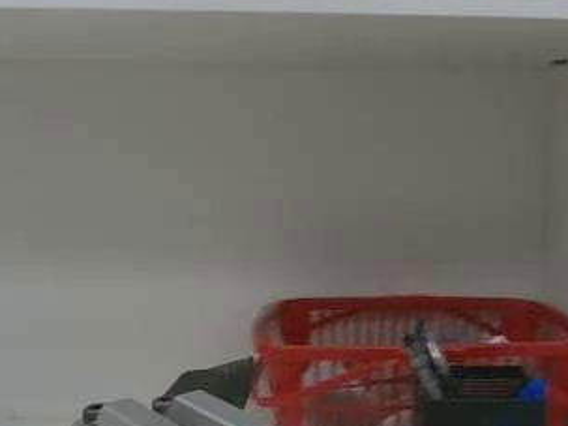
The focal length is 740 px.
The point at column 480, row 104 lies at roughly 65.9 centimetres from the camera.
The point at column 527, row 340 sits 63.7 centimetres from the camera.
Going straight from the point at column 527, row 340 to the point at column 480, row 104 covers 22.0 centimetres.
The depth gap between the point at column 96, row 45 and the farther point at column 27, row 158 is 10.4 centimetres.
